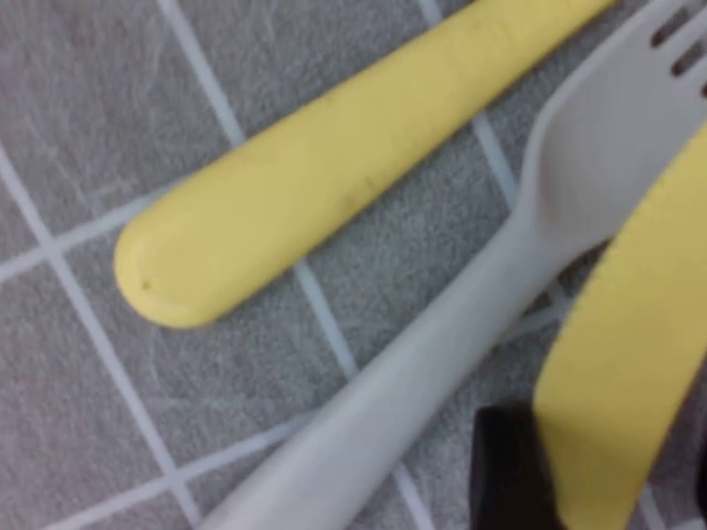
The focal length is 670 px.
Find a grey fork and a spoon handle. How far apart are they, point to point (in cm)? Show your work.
Grey fork: at (442, 366), depth ~ 11.4 cm
Spoon handle: at (333, 188), depth ~ 10.9 cm
Offset across the image ~ 3.5 cm
Depth offset = 11.4 - 10.9 = 0.5 cm
Distance = sqrt(offset across the image**2 + depth offset**2) = sqrt(3.5**2 + 0.5**2) = 3.5 cm
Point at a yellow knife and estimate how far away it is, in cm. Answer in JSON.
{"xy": [619, 366], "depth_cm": 8.9}
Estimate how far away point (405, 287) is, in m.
0.118
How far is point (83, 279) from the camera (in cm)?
11.8
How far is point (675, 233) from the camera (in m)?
0.083
